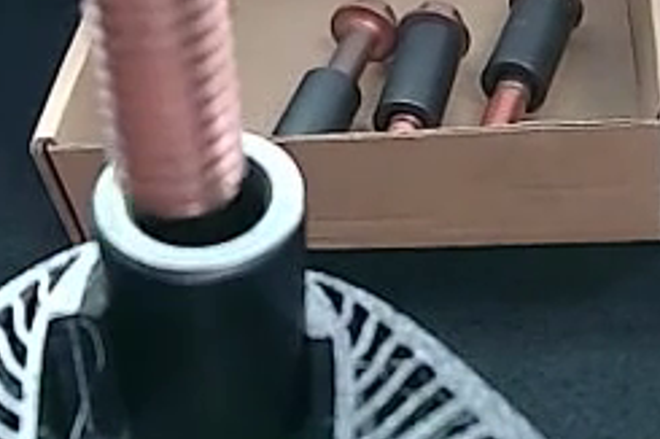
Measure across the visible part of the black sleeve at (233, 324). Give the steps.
Physical size ≈ 2.0 cm
Edges: (104, 335), (305, 318)
Size in the image = sqrt((305 - 104)^2 + (335 - 318)^2) = 202 px
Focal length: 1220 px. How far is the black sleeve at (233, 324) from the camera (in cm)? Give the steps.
Depth = focal length * physical size / size in the image = 1220 * 2.0 / 202 = 12.1 cm
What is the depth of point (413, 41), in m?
0.336
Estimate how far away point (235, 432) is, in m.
0.122
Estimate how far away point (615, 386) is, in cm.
26.6
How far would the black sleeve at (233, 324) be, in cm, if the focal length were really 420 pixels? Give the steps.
Depth = focal length * physical size / size in the image = 420 * 2.0 / 202 = 4.2 cm
